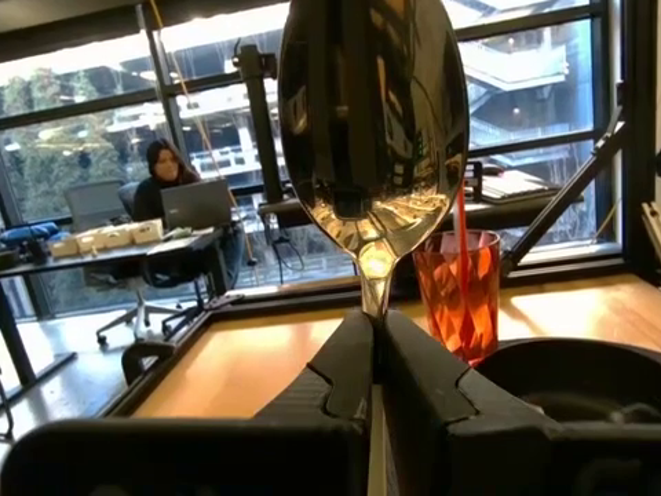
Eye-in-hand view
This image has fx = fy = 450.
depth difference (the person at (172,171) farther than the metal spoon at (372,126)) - 2.6 m.
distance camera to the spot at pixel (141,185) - 2.7 m.
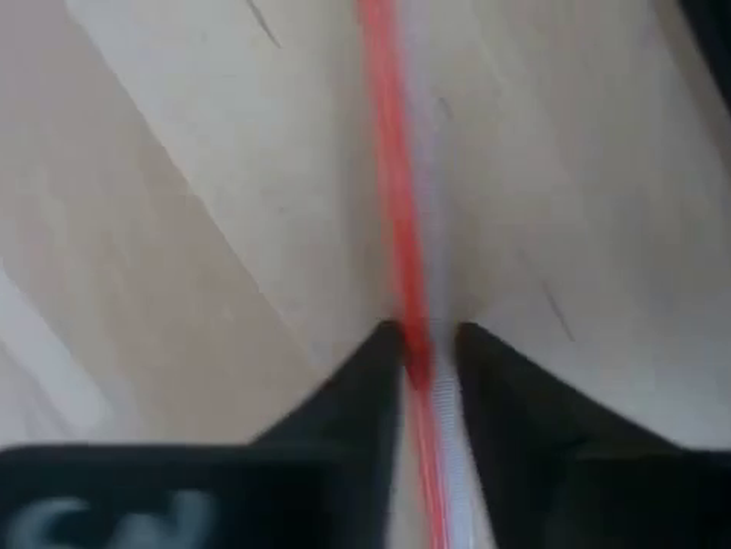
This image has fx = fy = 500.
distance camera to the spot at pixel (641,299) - 0.1 m.
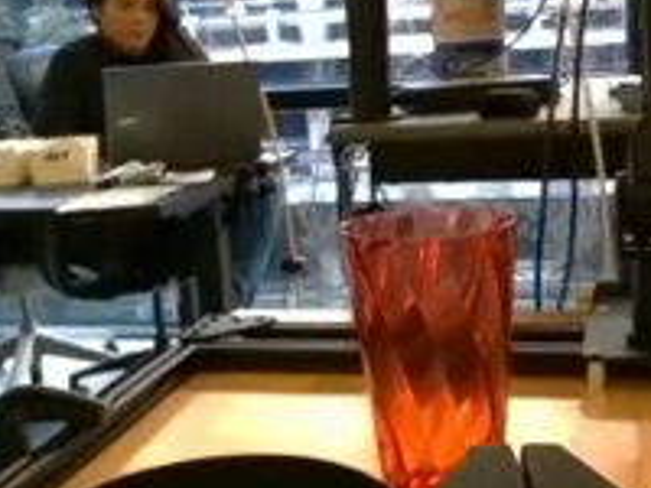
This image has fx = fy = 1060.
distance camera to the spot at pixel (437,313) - 0.5 m.
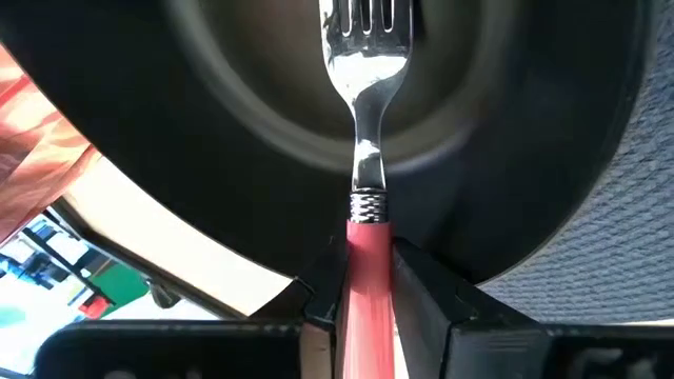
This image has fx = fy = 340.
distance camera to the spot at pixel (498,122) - 0.1 m.
